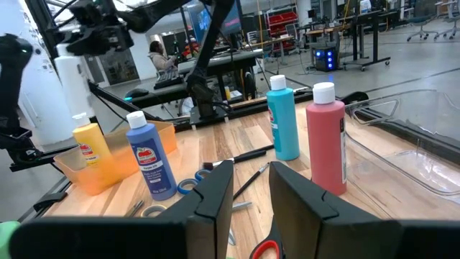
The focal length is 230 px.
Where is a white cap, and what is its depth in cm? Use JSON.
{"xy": [323, 88], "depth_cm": 29.8}
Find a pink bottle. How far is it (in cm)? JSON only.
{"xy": [326, 108], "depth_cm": 29.8}
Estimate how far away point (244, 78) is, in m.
1.695
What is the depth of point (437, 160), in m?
0.362
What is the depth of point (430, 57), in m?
3.994
